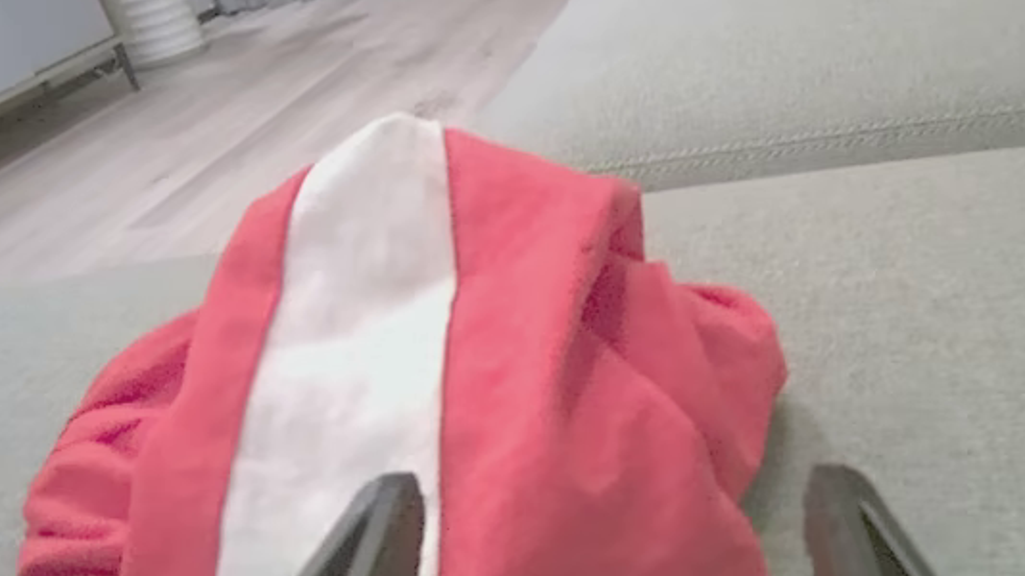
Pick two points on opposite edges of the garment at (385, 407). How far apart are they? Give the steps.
Real size ~ 16.6 cm
Edge pixels: (63, 433), (784, 375)
Apparent size = sqrt((784 - 63)**2 + (433 - 375)**2) = 723 px
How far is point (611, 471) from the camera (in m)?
0.171
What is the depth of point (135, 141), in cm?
234.4
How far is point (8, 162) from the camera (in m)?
2.431
